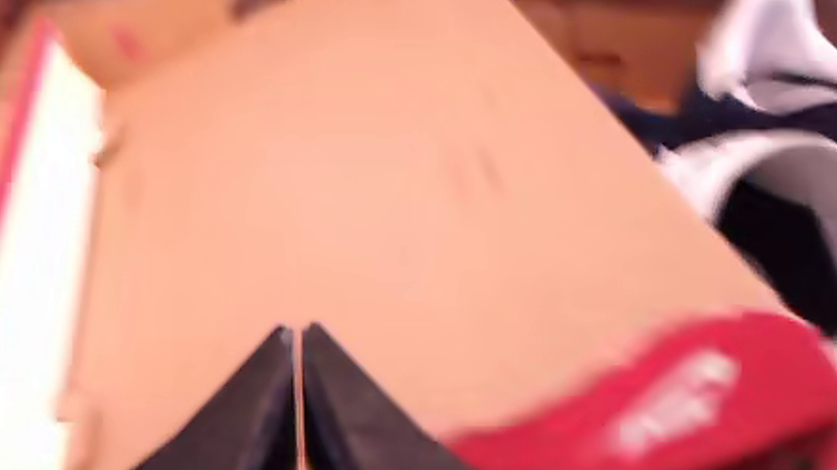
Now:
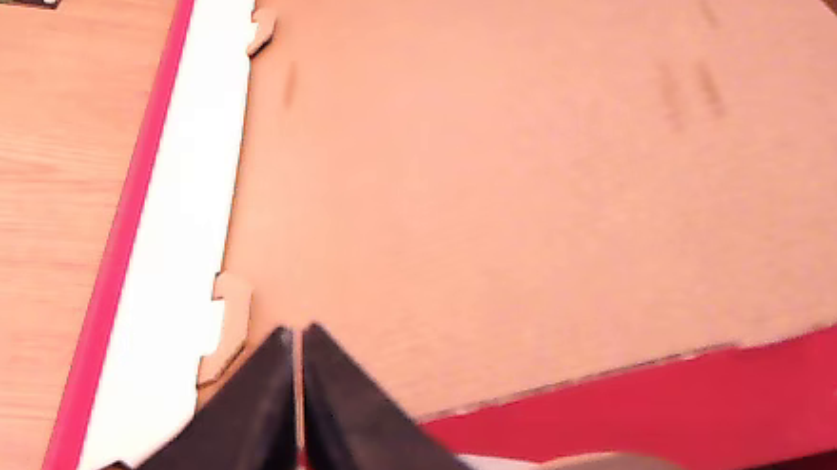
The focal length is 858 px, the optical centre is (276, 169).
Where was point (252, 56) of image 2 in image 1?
[98, 164]
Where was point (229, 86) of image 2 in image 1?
[71, 197]
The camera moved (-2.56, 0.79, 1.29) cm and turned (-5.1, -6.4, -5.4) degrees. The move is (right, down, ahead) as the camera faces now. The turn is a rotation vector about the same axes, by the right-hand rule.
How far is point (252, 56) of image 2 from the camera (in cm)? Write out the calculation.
Same point in image 1: (98, 164)
Lens distortion: small
Without the rotation = (98, 164) rotated by (5.1, 6.4, 5.4) degrees = (200, 76)
Disparity in x = 200 − 252 = -52 px
Pixels from centre = 200 − 276 = -76 px
Depth = (focal length × move right − pixels from centre × move ahead) ÷ disparity = (858 × (-2.56) − (-76) × 1.29) ÷ (-52) = (-2196.48 − (-98.04)) ÷ (-52) = -2098.44 ÷ (-52) = 40.4 cm
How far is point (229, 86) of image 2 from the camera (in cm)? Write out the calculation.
Same point in image 1: (71, 197)
Lens distortion: small
Without the rotation = (71, 197) rotated by (5.1, 6.4, 5.4) degrees = (172, 106)
Disparity in x = 172 − 229 = -57 px
Pixels from centre = 172 − 276 = -104 px
Depth = (focal length × move right − pixels from centre × move ahead) ÷ disparity = (858 × (-2.56) − (-104) × 1.29) ÷ (-57) = (-2196.48 − (-134.16)) ÷ (-57) = -2062.32 ÷ (-57) = 36.2 cm
